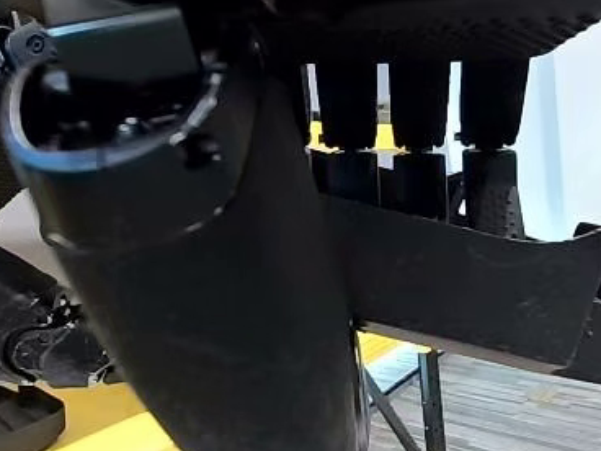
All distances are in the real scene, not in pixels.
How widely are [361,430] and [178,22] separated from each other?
6.6 cm

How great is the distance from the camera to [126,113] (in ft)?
0.192

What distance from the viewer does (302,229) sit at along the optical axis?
2.48 inches

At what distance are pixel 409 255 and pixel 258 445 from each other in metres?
0.034

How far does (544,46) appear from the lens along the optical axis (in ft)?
0.209

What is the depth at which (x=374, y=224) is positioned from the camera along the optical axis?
72mm

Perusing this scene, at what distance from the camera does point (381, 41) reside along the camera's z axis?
0.061 metres

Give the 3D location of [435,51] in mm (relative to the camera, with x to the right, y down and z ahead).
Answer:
(19, -25, 65)

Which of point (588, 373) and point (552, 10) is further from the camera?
point (588, 373)

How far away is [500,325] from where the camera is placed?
75 mm

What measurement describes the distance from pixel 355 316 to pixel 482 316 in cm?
2.0

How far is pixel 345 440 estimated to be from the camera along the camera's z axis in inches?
2.98

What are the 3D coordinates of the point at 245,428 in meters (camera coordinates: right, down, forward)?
(-0.007, 0.027, 0.070)

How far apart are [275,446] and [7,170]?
0.170 meters

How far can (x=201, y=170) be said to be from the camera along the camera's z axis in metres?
0.054

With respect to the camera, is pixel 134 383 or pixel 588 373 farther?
pixel 588 373

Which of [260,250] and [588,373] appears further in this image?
[588,373]

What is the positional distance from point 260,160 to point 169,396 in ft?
0.111

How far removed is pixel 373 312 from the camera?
7.5 centimetres

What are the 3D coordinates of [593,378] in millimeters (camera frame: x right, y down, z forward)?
(57, 30, 91)

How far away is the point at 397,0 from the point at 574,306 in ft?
0.183
